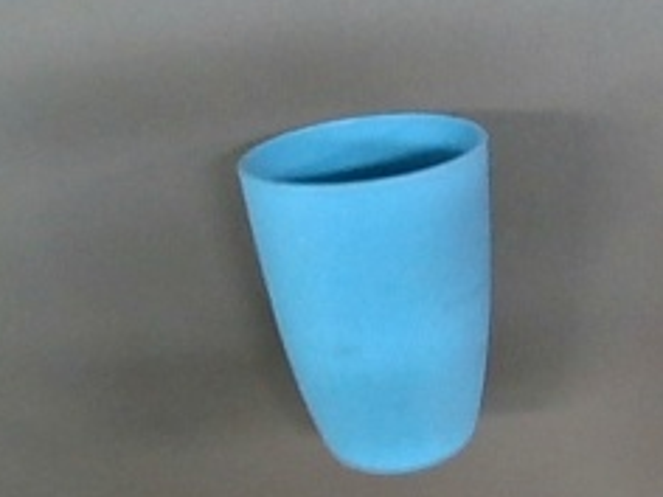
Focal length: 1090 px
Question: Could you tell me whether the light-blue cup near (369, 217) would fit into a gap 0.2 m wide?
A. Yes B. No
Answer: A

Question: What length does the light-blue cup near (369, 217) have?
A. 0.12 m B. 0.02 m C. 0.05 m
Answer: A

